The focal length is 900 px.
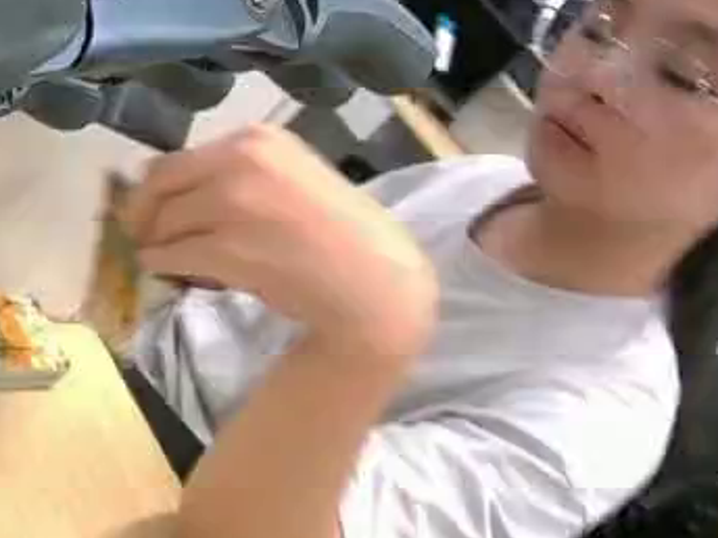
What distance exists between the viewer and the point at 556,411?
1.669 ft

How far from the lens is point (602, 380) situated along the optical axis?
0.537 meters

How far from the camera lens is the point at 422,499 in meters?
0.463

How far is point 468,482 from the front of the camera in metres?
0.472

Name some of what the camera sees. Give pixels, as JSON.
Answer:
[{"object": "card", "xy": [115, 249]}]

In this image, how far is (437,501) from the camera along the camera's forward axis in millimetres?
465

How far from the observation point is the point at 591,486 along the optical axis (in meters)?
0.497

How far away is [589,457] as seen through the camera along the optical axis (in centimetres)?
50.0

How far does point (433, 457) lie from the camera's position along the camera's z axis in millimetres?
475
